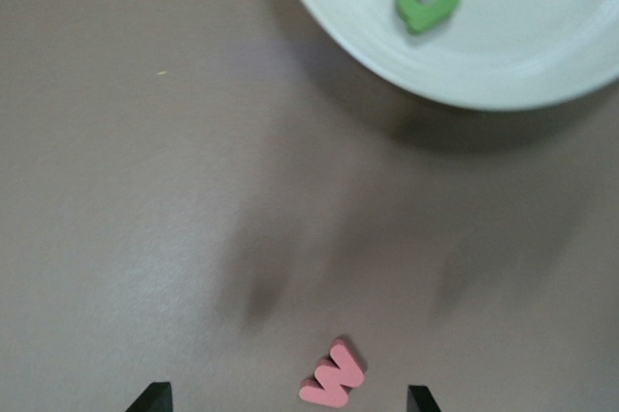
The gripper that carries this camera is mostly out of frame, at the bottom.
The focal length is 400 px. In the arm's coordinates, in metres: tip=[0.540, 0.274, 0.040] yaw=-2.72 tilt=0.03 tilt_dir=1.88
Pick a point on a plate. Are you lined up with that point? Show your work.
Plate: at (503, 54)
Spot straight below the gripper: (298, 349)
Gap right in the picture ≈ 0.097 m
Gap up in the picture ≈ 0.144 m
Picture right, in the arm's axes = (cos(yaw), sin(yaw)) = (cos(-2.72), sin(-2.72)) = (-0.912, -0.409)
Picture up, in the arm's axes = (-sin(yaw), cos(yaw)) = (0.409, -0.912)
Move = gap right × picture right + gap up × picture up = 0.097 × (-0.912, -0.409) + 0.144 × (0.409, -0.912) = (-0.030, -0.171) m
Goal = tip + move = (0.540, 0.274) + (-0.030, -0.171) = (0.510, 0.103) m
Length of the move = √((-0.030)² + (-0.171)²) = 0.174 m
Lined up (within 0.02 m)? 0.174 ≥ 0.02, so no
